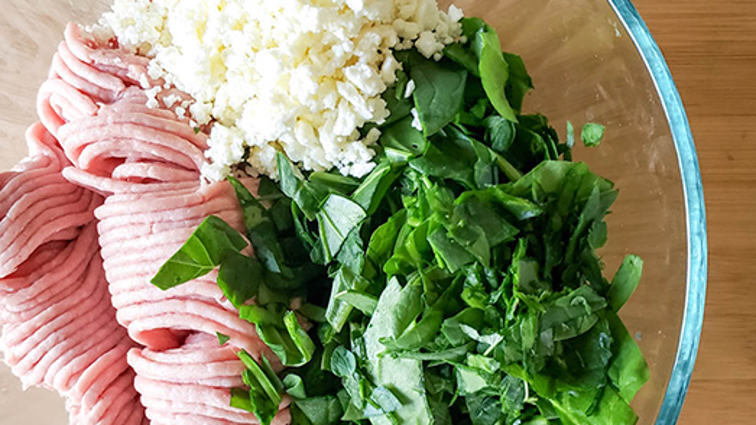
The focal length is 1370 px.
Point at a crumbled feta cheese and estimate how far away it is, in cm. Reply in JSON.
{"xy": [284, 32], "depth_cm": 39.3}
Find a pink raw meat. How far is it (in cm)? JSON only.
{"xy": [142, 242], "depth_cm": 41.3}
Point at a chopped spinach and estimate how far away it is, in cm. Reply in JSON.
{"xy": [431, 301], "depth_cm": 39.1}
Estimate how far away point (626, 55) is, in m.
0.436
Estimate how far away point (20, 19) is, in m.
0.460
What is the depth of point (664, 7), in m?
0.483
